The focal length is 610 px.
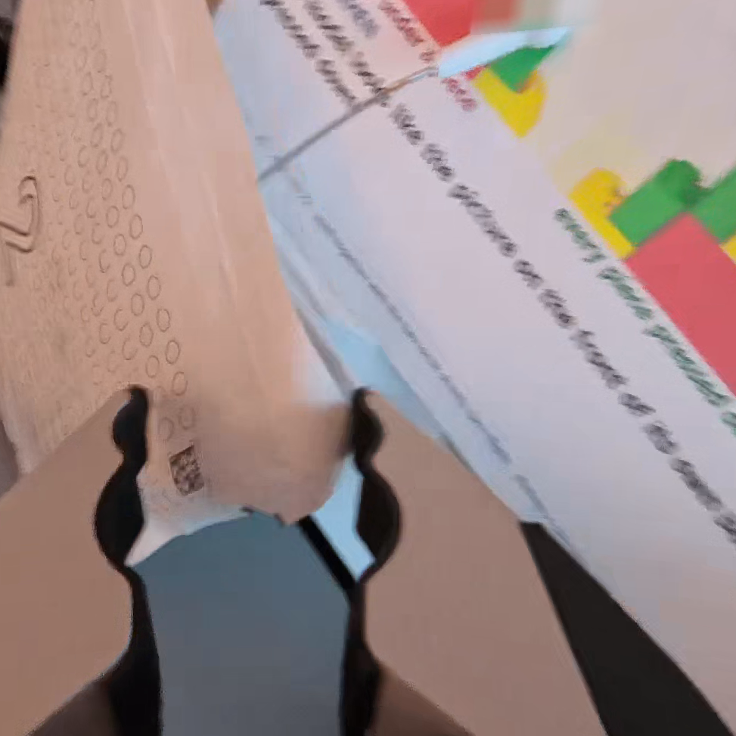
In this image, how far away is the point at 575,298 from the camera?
0.148 metres

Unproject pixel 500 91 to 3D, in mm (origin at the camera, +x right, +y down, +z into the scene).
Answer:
(26, -58, 148)

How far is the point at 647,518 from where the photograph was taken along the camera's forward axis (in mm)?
148

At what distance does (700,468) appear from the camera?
0.141 m

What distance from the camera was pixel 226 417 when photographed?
0.134 meters

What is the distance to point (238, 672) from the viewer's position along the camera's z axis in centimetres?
25.3

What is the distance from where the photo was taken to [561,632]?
0.077 m

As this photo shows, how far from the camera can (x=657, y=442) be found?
0.474 ft

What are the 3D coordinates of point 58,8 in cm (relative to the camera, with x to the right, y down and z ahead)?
(-8.8, -9.9, 17.1)

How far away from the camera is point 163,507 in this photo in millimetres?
155

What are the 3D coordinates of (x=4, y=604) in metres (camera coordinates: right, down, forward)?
(-0.047, 0.031, 0.068)

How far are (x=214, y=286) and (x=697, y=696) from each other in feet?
0.354

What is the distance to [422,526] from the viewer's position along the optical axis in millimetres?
92
